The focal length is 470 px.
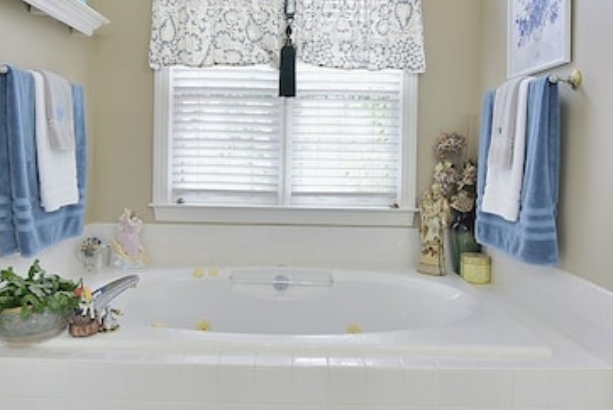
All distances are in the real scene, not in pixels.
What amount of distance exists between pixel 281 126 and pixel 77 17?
1093mm

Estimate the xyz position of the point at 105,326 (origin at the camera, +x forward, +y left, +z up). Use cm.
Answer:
(164, 68, -40)

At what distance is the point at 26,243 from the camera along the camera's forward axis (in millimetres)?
1697

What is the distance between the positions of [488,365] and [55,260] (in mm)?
1804

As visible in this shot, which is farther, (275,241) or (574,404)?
(275,241)

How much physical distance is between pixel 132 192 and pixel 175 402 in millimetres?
1306

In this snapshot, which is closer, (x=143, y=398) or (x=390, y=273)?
(x=143, y=398)

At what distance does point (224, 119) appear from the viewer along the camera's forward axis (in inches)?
97.9

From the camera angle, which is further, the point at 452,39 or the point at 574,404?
the point at 452,39

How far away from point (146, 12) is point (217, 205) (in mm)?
1078

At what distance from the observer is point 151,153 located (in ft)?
8.08

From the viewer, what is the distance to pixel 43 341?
157cm

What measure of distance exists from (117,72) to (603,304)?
7.58 ft

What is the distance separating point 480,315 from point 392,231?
2.41 feet

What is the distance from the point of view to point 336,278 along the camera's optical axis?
7.93 feet

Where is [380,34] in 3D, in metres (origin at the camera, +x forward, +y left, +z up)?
(2.36, -0.38, 0.88)

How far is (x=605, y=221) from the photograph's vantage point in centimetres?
151

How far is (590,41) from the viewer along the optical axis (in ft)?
5.05

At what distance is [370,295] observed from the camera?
240 cm

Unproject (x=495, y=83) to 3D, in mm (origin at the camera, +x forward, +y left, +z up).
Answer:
(2256, -905, 590)

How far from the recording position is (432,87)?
2.46 m
